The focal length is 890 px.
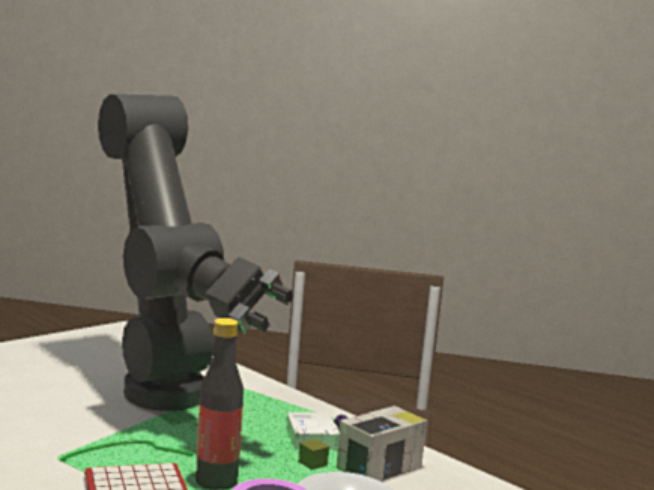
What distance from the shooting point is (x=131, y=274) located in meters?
1.33

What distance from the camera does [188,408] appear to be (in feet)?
4.78

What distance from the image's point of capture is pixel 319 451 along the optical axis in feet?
4.22

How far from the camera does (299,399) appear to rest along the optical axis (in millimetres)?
1559

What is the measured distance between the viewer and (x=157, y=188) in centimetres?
137.5

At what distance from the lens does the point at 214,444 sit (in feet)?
3.86

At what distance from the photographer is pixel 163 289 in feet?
4.25

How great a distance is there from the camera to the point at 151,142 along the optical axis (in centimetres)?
142.9

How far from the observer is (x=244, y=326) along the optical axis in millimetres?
1242
